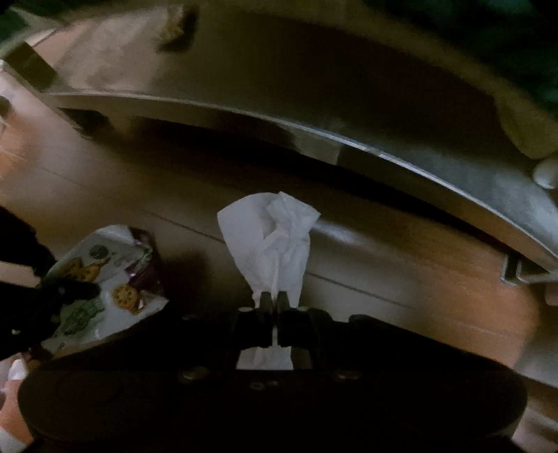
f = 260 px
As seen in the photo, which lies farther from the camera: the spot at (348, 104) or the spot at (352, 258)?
the spot at (352, 258)
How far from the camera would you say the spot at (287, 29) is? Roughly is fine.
approx. 0.15 m
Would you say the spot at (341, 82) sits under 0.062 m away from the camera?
no
